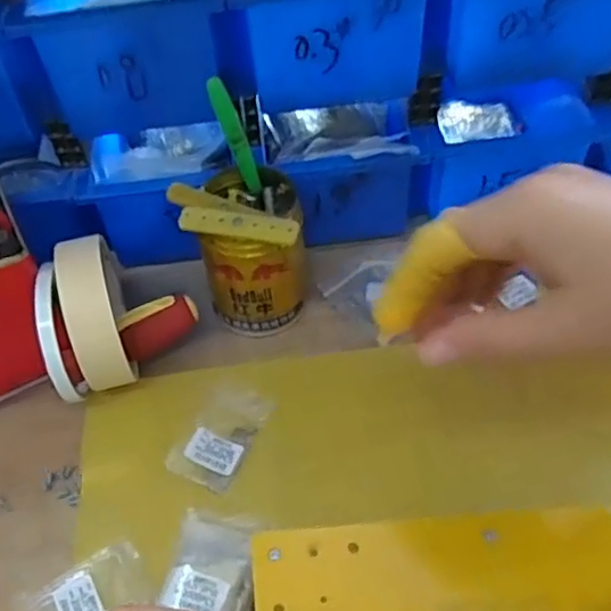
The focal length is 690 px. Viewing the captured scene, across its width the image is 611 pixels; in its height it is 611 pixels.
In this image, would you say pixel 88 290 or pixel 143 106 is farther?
pixel 143 106

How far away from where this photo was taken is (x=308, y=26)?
0.377m

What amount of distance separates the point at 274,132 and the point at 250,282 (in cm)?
12.9

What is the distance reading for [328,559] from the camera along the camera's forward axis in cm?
29.5

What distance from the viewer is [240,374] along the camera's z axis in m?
0.417

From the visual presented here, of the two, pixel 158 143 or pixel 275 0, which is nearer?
pixel 275 0

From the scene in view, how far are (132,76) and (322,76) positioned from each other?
0.107m

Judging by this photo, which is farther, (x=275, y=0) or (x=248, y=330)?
(x=248, y=330)

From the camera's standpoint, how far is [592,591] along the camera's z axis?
0.946ft

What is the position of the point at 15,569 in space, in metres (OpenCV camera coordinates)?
(-0.152, 0.138, 0.346)

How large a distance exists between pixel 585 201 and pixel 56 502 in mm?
307

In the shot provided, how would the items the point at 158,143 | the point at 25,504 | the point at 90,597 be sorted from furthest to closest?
the point at 158,143 → the point at 25,504 → the point at 90,597

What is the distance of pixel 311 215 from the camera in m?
0.473

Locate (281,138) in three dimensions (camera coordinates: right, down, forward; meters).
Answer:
(-0.017, -0.115, 0.483)

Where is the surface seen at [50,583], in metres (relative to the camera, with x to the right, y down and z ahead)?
(-0.132, 0.143, 0.342)

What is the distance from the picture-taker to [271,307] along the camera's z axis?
0.426 metres

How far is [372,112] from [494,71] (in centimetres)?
10.9

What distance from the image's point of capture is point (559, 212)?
0.225 meters

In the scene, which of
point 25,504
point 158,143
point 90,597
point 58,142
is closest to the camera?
point 90,597

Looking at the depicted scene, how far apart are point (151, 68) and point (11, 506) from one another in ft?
0.840

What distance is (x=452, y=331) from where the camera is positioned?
0.865 feet

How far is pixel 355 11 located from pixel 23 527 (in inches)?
12.96

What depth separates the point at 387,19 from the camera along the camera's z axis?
377 mm
